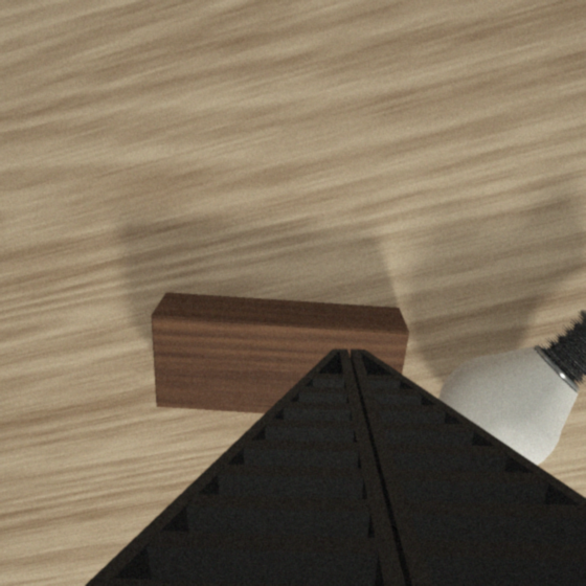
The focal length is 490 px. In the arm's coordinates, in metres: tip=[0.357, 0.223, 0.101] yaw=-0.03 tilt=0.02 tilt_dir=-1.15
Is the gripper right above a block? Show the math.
Block: pixel (257, 346)
Going straight down, the gripper lands at: (326, 231)
Offset right in the picture ≈ -0.030 m
Offset up in the picture ≈ -0.044 m
Picture right, in the arm's axes = (cos(yaw), sin(yaw)) = (cos(-0.03), sin(-0.03)) = (1.000, -0.030)
Picture up, in the arm's axes = (-sin(yaw), cos(yaw)) = (0.030, 1.000)
Move = offset right · picture right + offset up · picture up = -0.030 · (1.000, -0.030) + (-0.044) · (0.030, 1.000) = (-0.031, -0.043) m
New position = tip + move = (0.357, 0.223) + (-0.031, -0.043) = (0.326, 0.180) m
Distance to move = √((-0.031)² + (-0.043)²) = 0.053 m
Lined up (within 0.02 m)? 0.053 ≥ 0.02, so no
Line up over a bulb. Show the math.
Bulb: pixel (522, 391)
Going straight down, the gripper lands at: (326, 231)
Offset right in the picture ≈ 0.080 m
Offset up in the picture ≈ -0.055 m
Picture right, in the arm's axes = (cos(yaw), sin(yaw)) = (cos(-0.03), sin(-0.03)) = (1.000, -0.030)
Picture up, in the arm's axes = (-sin(yaw), cos(yaw)) = (0.030, 1.000)
Move = offset right · picture right + offset up · picture up = 0.080 · (1.000, -0.030) + (-0.055) · (0.030, 1.000) = (0.078, -0.057) m
New position = tip + move = (0.357, 0.223) + (0.078, -0.057) = (0.435, 0.166) m
Distance to move = √(0.078² + (-0.057)²) = 0.097 m
Lined up before the move (within 0.02 m)? 0.097 ≥ 0.02, so no
